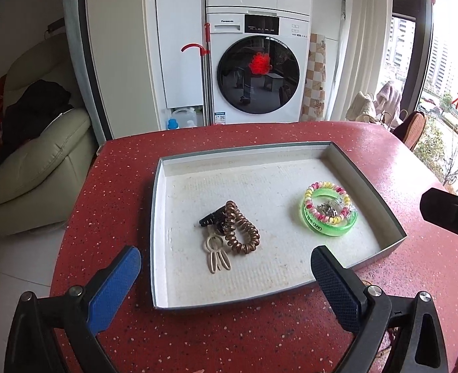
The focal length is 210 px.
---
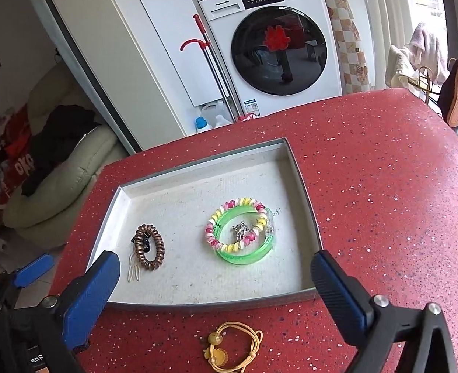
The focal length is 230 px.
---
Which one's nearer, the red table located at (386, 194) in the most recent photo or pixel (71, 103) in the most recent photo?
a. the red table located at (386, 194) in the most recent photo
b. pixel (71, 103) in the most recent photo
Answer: a.
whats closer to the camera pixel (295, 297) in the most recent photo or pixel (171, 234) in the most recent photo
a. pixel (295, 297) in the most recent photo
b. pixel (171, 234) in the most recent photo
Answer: a.
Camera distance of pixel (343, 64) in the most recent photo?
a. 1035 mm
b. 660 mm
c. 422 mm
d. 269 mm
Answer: a.
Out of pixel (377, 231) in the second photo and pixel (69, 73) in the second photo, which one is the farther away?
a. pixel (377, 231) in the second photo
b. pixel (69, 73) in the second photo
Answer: b.
